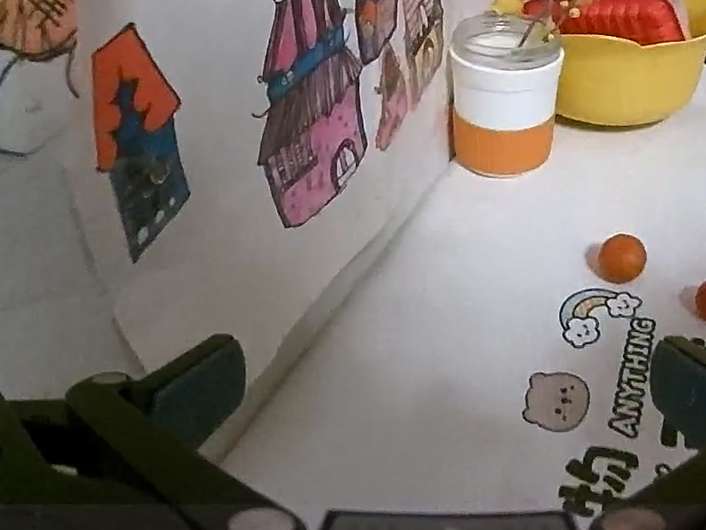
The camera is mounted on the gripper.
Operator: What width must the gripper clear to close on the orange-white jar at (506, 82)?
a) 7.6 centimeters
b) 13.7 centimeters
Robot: a
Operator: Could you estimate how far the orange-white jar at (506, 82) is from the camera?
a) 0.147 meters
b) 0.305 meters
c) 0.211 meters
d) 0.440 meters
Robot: d
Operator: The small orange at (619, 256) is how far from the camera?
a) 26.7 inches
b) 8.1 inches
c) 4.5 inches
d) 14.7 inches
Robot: d
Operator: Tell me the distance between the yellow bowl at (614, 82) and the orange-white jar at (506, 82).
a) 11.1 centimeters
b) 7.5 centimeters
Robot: a
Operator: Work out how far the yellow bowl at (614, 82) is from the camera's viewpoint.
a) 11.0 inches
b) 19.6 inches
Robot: b
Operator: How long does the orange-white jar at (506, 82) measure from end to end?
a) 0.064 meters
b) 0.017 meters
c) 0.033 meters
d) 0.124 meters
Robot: d
